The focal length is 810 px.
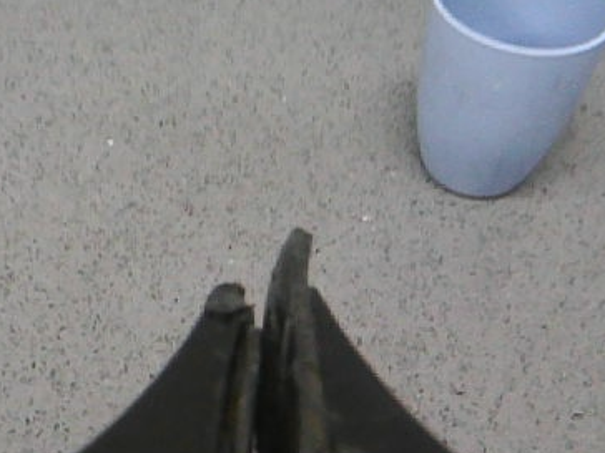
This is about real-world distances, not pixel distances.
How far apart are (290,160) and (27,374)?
166 millimetres

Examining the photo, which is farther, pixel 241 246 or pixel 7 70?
pixel 7 70

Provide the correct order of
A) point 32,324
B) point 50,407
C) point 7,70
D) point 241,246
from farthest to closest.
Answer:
point 7,70 > point 241,246 > point 32,324 > point 50,407

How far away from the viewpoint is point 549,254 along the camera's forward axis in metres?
0.392

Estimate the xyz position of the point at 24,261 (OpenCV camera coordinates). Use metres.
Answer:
(-0.128, 0.016, 0.374)

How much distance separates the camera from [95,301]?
1.189 ft

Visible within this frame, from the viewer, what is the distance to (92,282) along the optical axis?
36.8 centimetres

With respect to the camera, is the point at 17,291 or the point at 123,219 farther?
the point at 123,219

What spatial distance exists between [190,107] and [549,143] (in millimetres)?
189

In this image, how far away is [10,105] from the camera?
1.441ft

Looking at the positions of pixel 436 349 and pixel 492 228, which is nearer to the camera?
pixel 436 349

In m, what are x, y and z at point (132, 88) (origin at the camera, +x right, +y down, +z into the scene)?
(-0.096, -0.078, 0.452)

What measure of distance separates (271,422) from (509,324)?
0.928 feet

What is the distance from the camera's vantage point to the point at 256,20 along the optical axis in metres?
0.498

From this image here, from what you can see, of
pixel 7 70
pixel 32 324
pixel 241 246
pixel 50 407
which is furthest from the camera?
pixel 7 70

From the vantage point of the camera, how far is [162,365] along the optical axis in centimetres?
34.4

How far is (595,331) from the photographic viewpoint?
0.367 metres

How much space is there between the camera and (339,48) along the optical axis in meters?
0.484

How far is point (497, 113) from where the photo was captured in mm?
352

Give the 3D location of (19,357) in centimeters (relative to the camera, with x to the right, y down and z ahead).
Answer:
(-11.8, 5.5, 34.4)

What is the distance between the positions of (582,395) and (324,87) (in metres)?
0.213

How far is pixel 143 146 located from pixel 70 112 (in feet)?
0.163

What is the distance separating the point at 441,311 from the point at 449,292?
0.011 metres
